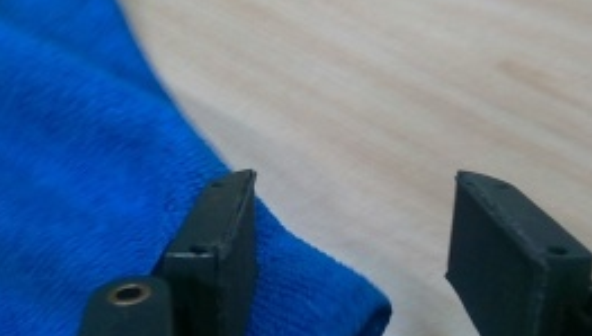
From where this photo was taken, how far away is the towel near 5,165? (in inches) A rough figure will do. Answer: Roughly 6 in.
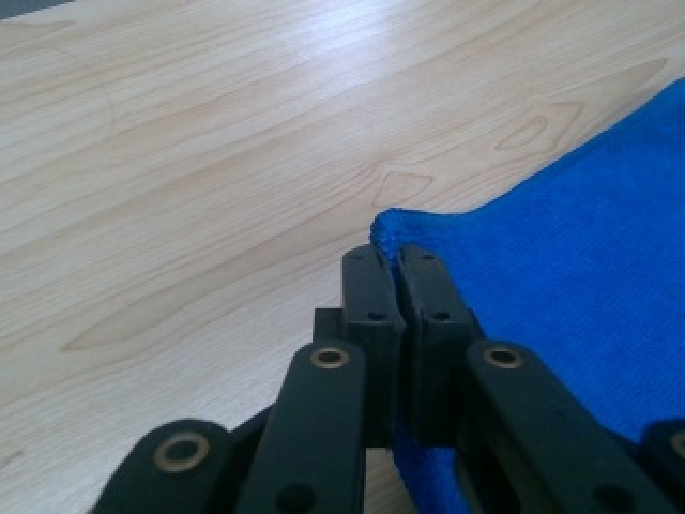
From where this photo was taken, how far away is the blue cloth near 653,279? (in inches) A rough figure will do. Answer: Roughly 7 in.
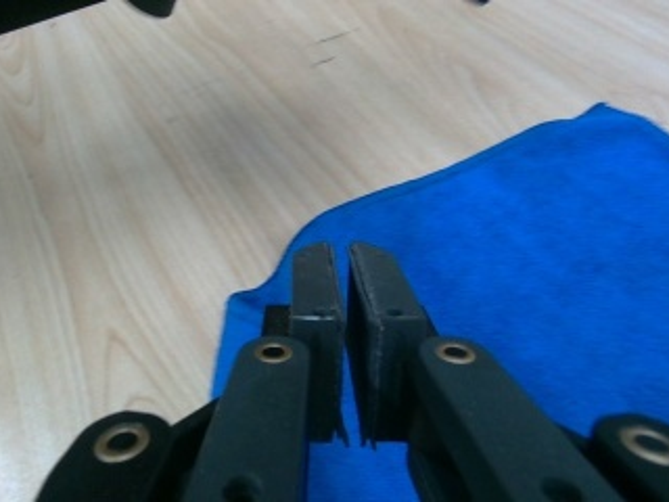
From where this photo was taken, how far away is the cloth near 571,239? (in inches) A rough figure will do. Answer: Roughly 8 in.
